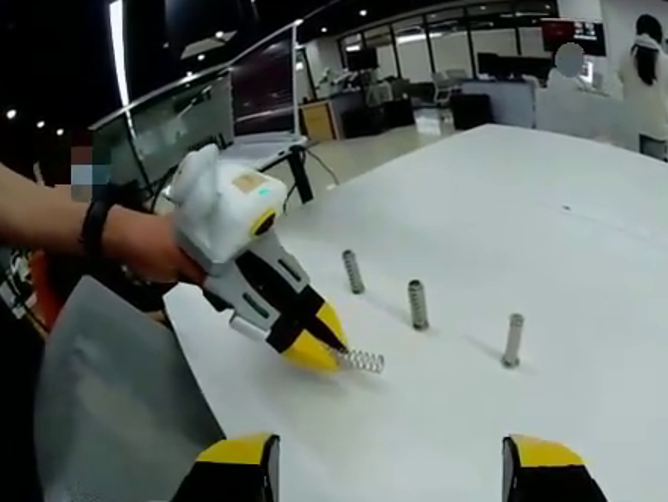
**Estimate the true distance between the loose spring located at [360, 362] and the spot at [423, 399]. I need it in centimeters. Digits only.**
6.5

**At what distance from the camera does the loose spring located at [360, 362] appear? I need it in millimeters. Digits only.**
261

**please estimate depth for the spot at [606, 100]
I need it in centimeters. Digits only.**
83.3

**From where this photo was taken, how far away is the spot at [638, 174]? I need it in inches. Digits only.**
19.8

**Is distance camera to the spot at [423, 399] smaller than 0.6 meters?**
Yes

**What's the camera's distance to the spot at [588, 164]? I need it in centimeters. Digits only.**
59.4

